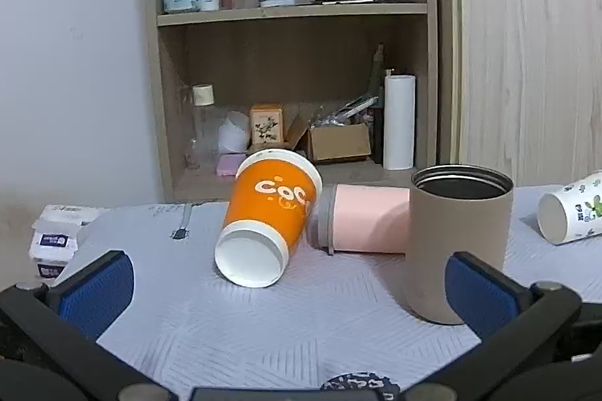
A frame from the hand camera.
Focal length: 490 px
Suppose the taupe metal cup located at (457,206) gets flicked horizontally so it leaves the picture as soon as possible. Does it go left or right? right
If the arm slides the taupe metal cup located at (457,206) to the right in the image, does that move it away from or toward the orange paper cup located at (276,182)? away from
